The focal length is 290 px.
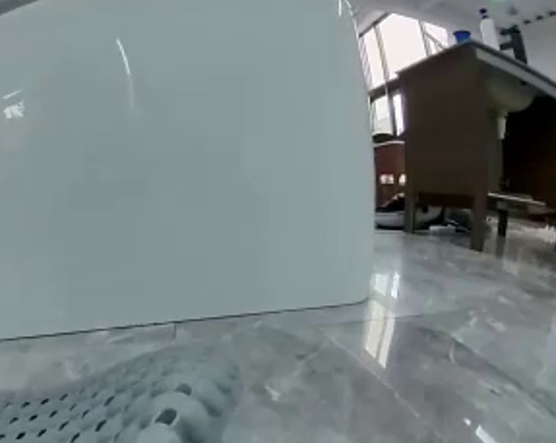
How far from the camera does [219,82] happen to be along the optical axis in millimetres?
429

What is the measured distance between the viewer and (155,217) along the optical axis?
40.3 cm

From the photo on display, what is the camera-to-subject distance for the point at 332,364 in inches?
12.27

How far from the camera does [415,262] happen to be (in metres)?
0.87

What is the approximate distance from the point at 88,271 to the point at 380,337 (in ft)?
1.37

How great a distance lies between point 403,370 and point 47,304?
0.49 meters

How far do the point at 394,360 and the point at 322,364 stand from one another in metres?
0.09

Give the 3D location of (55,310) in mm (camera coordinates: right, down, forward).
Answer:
(-334, 121, 349)

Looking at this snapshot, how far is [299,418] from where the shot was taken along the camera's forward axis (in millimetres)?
219

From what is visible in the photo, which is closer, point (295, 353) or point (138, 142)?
point (295, 353)

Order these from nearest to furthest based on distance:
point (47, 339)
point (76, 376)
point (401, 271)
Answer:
point (76, 376) < point (47, 339) < point (401, 271)

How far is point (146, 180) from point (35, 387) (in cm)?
31.3

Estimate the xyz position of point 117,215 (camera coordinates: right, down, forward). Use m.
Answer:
(-0.219, -0.019, 0.384)

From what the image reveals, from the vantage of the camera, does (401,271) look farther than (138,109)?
Yes

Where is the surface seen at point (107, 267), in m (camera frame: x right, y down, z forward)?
(-0.242, 0.057, 0.379)

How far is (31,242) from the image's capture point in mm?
338

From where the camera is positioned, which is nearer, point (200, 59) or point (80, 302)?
point (80, 302)

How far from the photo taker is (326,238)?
0.49 metres

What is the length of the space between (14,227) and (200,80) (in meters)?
0.35

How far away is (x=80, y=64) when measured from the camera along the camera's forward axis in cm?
36.2

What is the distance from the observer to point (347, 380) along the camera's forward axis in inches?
11.11

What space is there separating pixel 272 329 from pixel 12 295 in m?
0.41

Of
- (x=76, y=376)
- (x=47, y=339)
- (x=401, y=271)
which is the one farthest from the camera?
(x=401, y=271)
